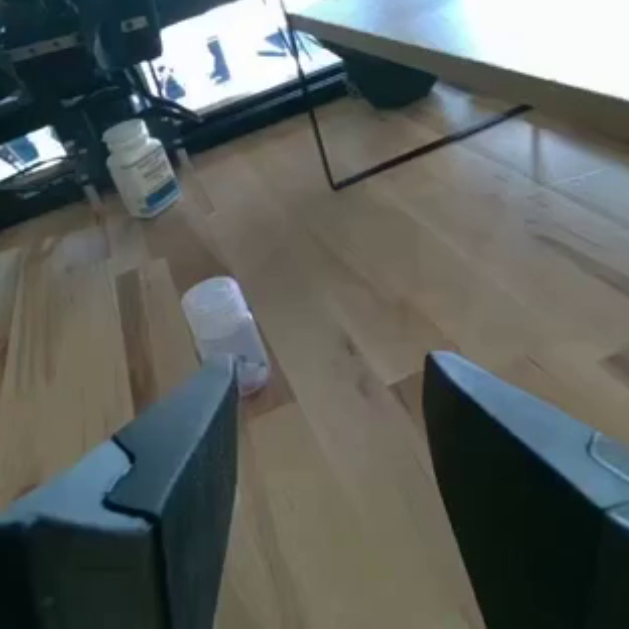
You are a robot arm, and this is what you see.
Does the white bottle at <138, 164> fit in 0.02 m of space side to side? no
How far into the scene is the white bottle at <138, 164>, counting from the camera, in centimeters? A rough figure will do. 57
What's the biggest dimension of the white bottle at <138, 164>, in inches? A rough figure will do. 4
